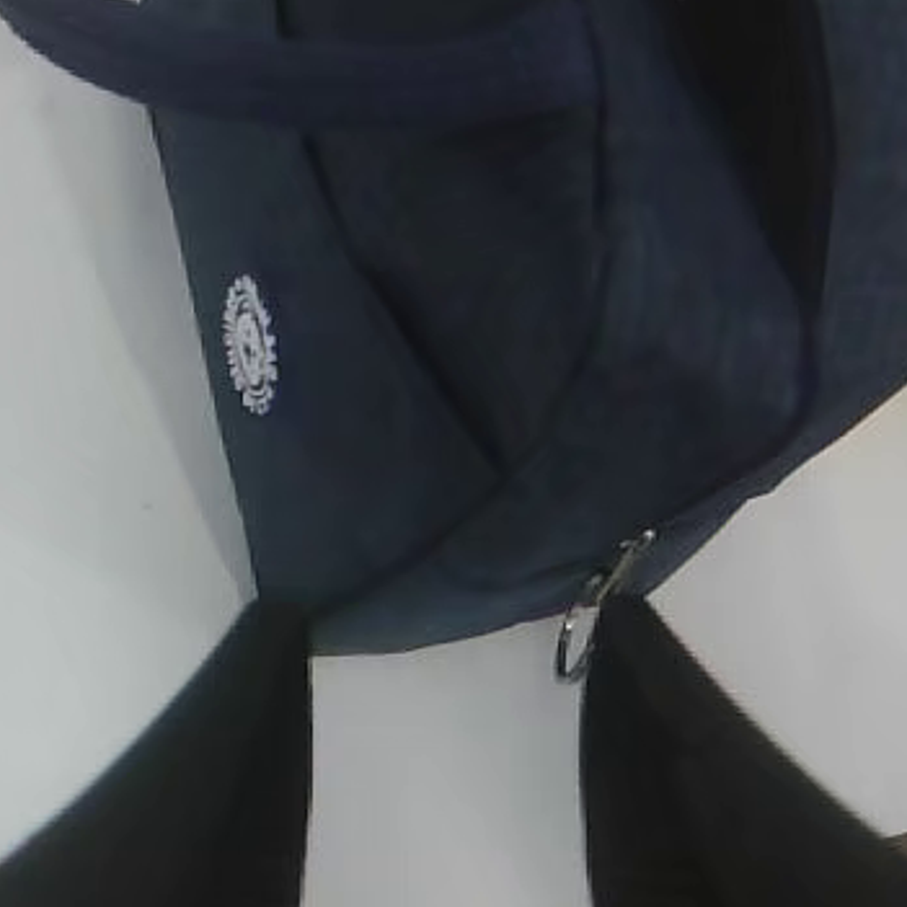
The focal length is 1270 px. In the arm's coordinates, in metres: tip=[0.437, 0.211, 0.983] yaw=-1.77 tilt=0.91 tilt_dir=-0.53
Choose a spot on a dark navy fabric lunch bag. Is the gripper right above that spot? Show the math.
Dark navy fabric lunch bag: pixel (531, 215)
Going straight down, the gripper lands at: (70, 884)
Offset right in the picture ≈ 0.038 m
Offset up in the picture ≈ 0.093 m
Picture right, in the arm's axes = (cos(yaw), sin(yaw)) = (cos(-1.77), sin(-1.77)) = (-0.198, -0.980)
Picture up, in the arm's axes = (-sin(yaw), cos(yaw)) = (0.980, -0.198)
Move = offset right × picture right + offset up × picture up = 0.038 × (-0.198, -0.980) + 0.093 × (0.980, -0.198) = (0.084, -0.056) m
Goal = tip + move = (0.437, 0.211) + (0.084, -0.056) = (0.521, 0.155) m
Distance to move = √(0.084² + (-0.056)²) = 0.101 m
Lined up (within 0.02 m)? 0.101 ≥ 0.02, so no
